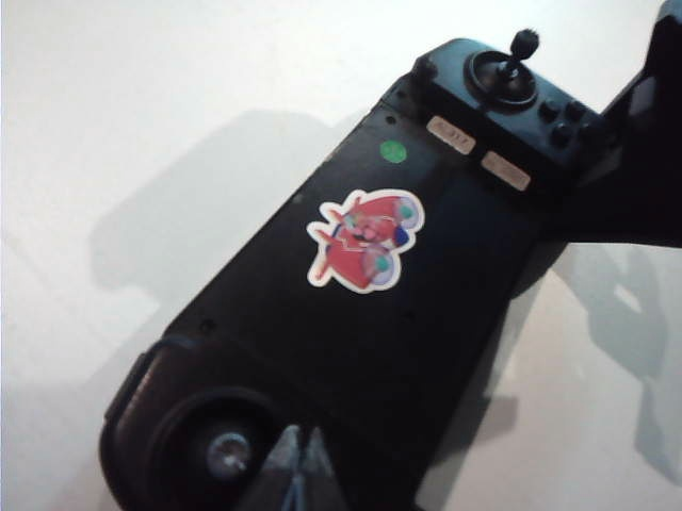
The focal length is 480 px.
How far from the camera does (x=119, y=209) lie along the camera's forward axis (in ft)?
0.544

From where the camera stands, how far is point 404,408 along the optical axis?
0.442ft

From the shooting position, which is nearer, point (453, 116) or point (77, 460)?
point (77, 460)

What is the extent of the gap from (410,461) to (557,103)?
0.485ft

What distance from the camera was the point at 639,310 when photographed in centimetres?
22.3

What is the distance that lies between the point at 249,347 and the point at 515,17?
0.829 ft

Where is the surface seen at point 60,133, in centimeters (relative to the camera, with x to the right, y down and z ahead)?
(-10.1, -4.3, 17.0)

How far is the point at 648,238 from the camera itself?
0.155 metres

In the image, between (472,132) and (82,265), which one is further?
(472,132)

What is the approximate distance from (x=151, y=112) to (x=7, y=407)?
110 millimetres

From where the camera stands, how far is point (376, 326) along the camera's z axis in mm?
145

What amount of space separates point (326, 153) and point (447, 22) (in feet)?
0.386

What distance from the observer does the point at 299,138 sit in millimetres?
201

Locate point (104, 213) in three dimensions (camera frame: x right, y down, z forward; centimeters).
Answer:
(-8.3, -1.5, 16.4)

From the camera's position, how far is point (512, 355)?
193 millimetres

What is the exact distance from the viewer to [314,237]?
155 mm

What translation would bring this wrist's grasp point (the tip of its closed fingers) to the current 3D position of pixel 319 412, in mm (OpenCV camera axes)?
(1, 3, 32)

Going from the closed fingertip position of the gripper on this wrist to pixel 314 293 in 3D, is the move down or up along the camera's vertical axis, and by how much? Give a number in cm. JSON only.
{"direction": "up", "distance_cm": 2.7}

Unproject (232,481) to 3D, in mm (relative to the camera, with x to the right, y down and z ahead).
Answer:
(-27, 51, 110)

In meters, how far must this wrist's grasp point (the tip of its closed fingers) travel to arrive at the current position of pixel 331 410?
0.034

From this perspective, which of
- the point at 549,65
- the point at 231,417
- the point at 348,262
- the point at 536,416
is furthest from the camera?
the point at 549,65

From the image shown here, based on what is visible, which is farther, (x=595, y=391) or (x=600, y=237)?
(x=595, y=391)

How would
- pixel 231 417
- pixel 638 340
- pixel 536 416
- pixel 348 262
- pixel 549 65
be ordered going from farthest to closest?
1. pixel 549 65
2. pixel 638 340
3. pixel 536 416
4. pixel 348 262
5. pixel 231 417

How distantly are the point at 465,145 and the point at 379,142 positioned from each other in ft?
0.114

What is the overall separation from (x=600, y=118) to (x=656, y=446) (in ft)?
0.444

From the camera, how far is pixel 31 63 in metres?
0.176

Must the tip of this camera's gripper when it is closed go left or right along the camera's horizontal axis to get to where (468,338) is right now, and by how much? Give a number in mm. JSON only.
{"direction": "right", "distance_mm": 46}
